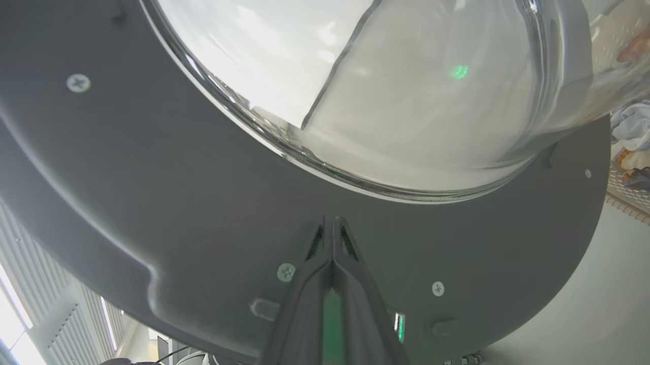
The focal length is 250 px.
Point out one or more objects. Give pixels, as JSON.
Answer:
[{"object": "screw", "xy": [286, 272]}]

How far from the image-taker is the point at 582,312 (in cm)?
37.0

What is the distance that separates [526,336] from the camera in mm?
435

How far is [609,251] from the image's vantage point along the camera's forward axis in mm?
356

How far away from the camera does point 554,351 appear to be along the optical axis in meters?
0.388

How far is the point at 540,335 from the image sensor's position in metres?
0.416

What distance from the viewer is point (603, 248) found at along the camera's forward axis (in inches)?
14.27

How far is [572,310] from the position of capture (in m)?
0.384
